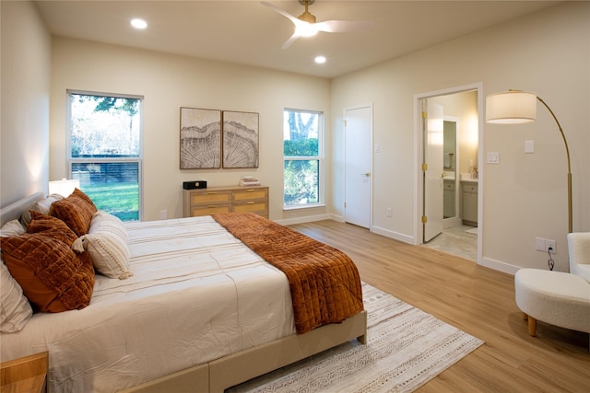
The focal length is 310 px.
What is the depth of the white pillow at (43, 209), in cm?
201.4
